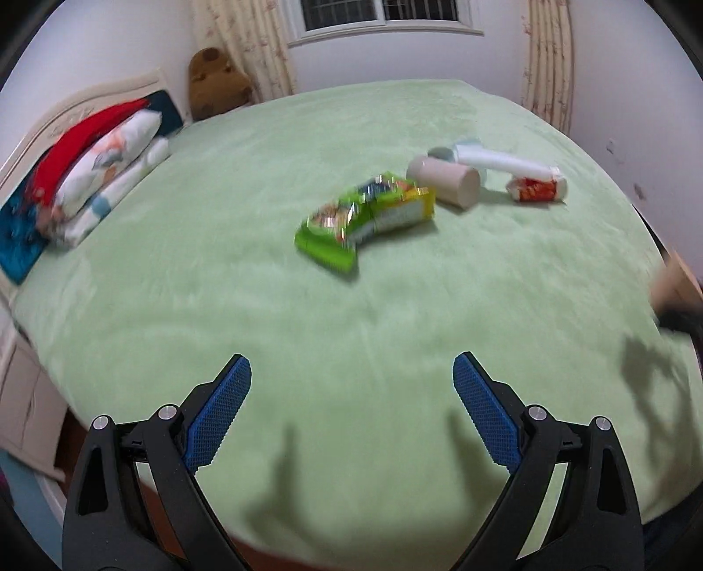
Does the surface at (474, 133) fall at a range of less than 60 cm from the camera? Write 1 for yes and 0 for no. 1
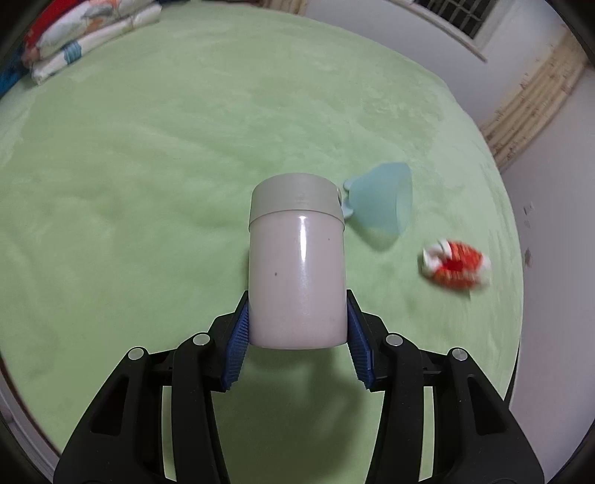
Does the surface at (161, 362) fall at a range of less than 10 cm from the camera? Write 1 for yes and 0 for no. 1
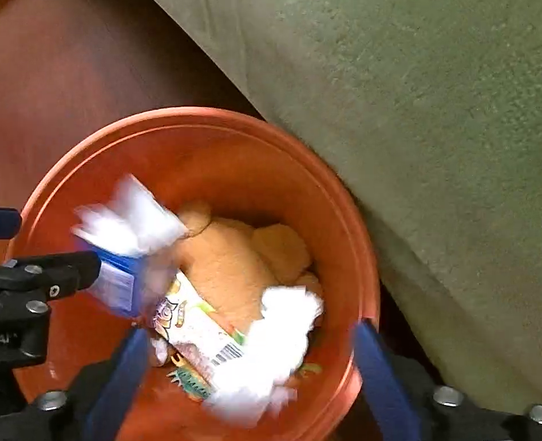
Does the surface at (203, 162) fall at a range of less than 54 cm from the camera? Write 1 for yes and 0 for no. 1
